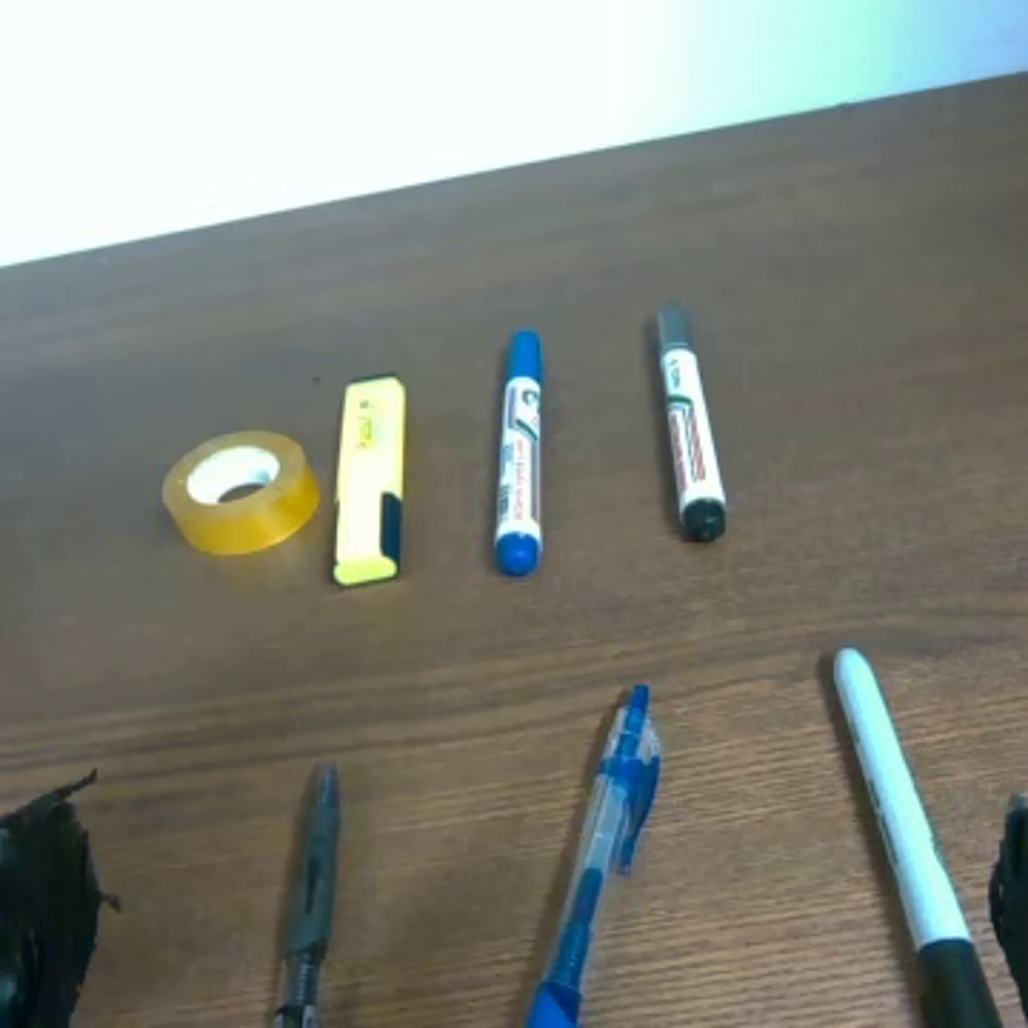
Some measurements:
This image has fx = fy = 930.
Q: Any idea how wide the tape roll is, in cm?
A: 5.2 cm
Q: The tape roll — depth, in cm?
A: 36.9 cm
